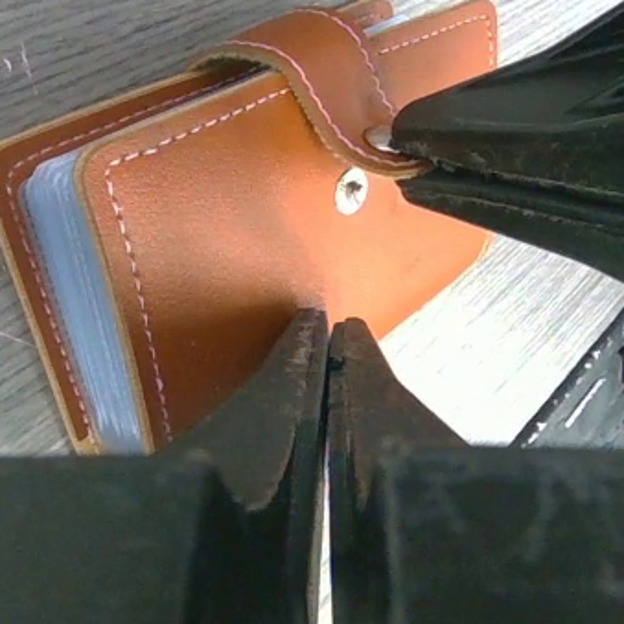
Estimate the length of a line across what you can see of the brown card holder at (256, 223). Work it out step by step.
Physical size ≈ 5.0 cm
Edge pixels: (205, 55), (320, 306)
Size in the image = √((320 - 205)² + (306 - 55)²) = 276 px
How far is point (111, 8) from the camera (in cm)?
13.4
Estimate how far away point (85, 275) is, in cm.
11.3
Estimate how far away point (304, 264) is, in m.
0.140
